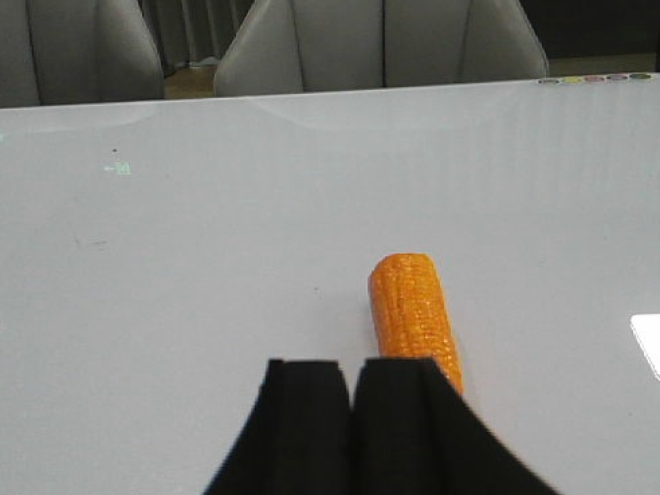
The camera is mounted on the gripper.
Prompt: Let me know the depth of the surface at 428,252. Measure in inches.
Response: 19.2 inches.

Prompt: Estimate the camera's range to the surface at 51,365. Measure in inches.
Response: 16.0 inches.

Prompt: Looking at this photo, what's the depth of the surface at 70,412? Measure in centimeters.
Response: 36.9 centimeters.

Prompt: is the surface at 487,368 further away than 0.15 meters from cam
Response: Yes.

